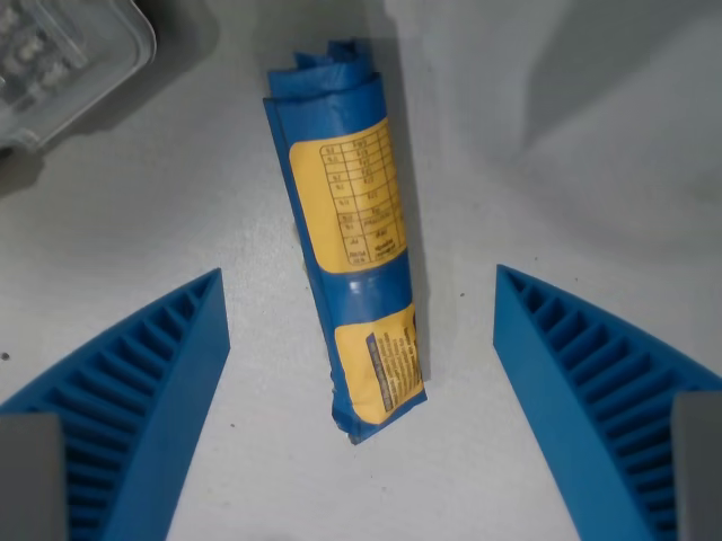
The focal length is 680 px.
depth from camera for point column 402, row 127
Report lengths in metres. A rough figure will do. 0.25 m
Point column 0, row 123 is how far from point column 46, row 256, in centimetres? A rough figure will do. 6 cm
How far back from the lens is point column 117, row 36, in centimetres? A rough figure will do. 21 cm
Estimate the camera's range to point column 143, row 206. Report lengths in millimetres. 258 mm
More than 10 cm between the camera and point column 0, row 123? yes
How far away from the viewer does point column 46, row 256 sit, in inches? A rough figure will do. 10 in
